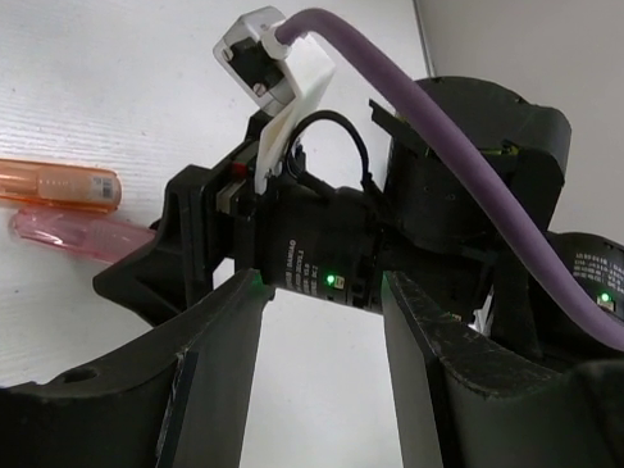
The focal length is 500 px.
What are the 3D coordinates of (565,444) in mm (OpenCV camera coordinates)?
(19, 16, 36)

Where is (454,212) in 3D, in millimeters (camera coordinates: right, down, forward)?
(56, -9, 194)

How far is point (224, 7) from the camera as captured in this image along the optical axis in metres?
0.433

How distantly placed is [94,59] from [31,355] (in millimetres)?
189

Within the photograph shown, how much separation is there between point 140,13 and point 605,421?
403 millimetres

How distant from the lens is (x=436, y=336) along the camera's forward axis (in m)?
0.092

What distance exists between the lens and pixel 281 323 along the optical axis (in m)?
0.415

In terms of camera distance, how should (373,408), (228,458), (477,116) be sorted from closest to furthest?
1. (228,458)
2. (477,116)
3. (373,408)

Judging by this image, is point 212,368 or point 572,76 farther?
point 572,76

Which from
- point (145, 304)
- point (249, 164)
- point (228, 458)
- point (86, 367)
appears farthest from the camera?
point (145, 304)

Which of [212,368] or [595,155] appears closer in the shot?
[212,368]

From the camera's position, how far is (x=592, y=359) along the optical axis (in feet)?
0.648

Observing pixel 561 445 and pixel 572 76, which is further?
pixel 572 76

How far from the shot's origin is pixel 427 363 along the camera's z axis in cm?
7.8

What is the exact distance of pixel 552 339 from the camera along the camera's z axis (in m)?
0.202

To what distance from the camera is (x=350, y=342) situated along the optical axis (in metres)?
0.477

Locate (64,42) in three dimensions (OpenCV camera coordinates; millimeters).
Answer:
(-156, -121, 321)

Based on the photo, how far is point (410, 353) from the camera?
9.0 centimetres

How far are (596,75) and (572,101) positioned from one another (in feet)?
0.149

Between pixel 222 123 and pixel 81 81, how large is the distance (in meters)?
0.111

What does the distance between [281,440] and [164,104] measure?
26.9cm

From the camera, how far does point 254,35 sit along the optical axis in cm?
20.5
